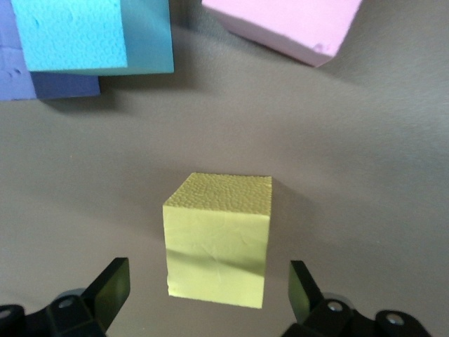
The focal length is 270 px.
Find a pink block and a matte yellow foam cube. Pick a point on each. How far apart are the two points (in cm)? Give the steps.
Pink block: at (306, 29), depth ~ 11.5 cm
Matte yellow foam cube: at (217, 214), depth ~ 14.9 cm
Offset in the image plane ~ 9.2 cm
Depth offset = 14.9 - 11.5 = 3.4 cm
Distance = sqrt(offset in the image plane**2 + depth offset**2) = sqrt(9.2**2 + 3.4**2) = 9.8 cm
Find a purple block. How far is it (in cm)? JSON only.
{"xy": [19, 83], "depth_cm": 14.8}
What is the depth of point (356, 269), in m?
0.21
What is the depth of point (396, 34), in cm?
15.9
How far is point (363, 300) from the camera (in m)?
0.21
